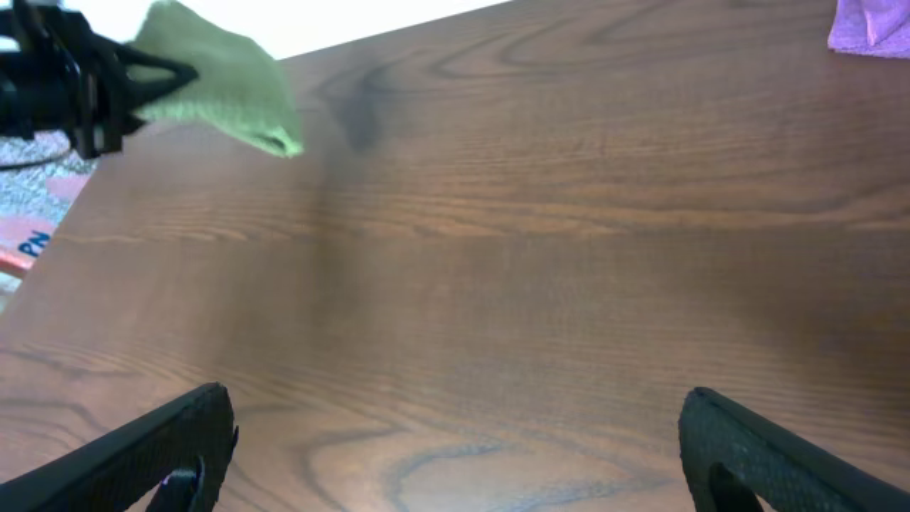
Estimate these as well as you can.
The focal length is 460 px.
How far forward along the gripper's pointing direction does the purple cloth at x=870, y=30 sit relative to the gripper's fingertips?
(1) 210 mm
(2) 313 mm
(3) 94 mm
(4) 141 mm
(2)
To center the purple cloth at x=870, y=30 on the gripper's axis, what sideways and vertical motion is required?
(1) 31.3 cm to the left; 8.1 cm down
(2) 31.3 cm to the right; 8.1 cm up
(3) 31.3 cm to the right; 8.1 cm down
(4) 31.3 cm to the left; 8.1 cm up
(2)
